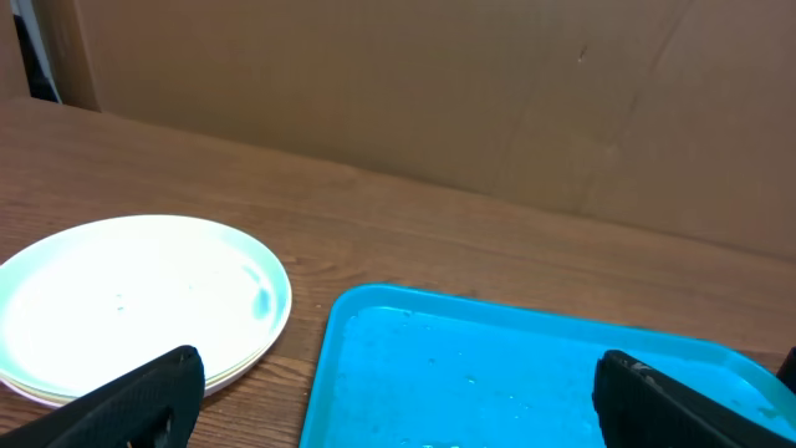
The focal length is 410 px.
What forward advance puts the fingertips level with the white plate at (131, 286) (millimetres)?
181 millimetres.
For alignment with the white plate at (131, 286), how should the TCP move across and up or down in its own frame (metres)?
Move 0.204 metres to the left and 0.103 metres down.
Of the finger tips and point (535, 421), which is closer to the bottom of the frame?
Point (535, 421) is closer to the bottom edge than the finger tips.
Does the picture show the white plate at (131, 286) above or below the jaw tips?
The white plate at (131, 286) appears above the jaw tips in the picture.
